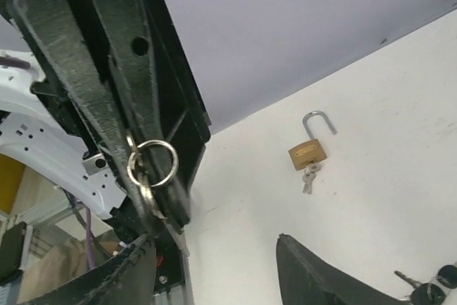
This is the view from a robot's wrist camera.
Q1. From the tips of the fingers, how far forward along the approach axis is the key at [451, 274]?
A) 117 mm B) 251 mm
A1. A)

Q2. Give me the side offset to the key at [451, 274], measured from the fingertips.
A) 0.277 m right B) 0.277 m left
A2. A)

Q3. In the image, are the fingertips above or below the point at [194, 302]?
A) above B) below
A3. A)

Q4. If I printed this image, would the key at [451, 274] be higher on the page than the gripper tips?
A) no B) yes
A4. A)

